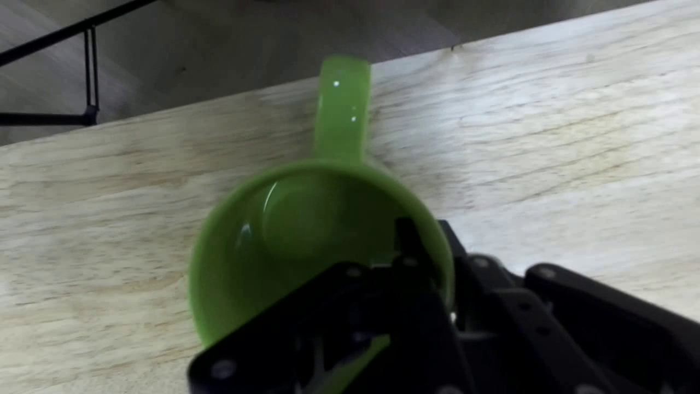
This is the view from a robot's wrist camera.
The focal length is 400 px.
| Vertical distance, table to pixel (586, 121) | 0.0 cm |
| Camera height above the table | 21.6 cm |
